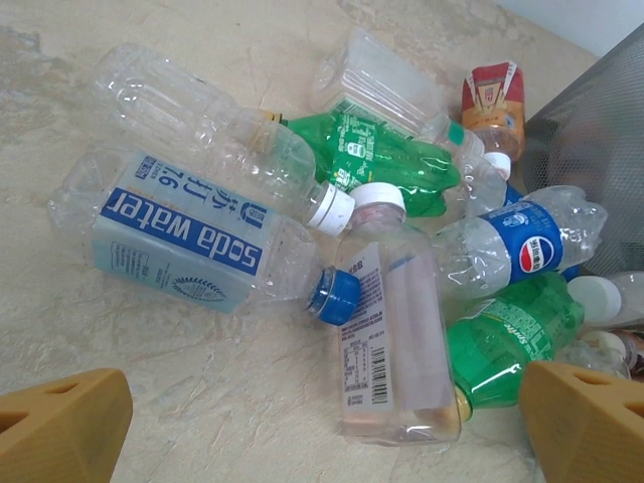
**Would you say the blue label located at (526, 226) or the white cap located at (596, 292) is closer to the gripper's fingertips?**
the blue label

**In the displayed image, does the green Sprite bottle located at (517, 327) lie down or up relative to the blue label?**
down

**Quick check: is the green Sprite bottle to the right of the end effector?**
yep

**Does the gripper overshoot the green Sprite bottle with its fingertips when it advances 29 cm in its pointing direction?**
yep

